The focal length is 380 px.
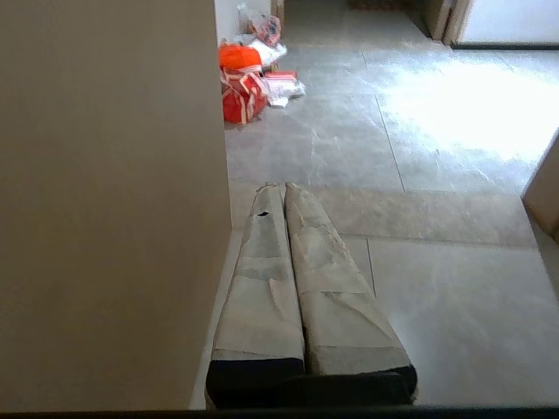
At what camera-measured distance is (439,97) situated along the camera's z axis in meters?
1.931

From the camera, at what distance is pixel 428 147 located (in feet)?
5.085

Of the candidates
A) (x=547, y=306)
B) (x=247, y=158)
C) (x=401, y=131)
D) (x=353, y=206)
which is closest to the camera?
(x=547, y=306)

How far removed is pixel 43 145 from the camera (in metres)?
0.253

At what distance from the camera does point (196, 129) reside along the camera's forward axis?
68.4cm

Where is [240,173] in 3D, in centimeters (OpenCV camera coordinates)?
(-14.4, -12.9, 137.6)

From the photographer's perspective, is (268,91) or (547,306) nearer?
(547,306)

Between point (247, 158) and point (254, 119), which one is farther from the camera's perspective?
point (254, 119)

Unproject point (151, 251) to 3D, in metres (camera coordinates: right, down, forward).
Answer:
(-0.165, 0.055, 0.475)

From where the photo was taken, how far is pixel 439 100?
6.251 feet

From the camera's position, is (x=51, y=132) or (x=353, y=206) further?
(x=353, y=206)

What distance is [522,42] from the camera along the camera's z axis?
2.482 meters

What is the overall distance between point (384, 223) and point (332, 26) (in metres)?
2.312

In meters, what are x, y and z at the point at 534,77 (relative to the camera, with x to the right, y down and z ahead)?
(1.365, -0.713, 2.160)

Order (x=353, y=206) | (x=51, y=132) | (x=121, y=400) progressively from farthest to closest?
(x=353, y=206) → (x=121, y=400) → (x=51, y=132)

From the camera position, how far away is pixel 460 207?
4.113 ft

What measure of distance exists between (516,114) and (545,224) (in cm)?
81.5

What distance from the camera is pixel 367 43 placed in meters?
2.622

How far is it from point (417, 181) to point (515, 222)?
0.313m

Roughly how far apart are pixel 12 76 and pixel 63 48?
63mm

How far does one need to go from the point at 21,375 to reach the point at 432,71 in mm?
2407

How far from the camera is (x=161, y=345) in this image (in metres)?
0.535

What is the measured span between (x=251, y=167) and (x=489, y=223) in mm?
793
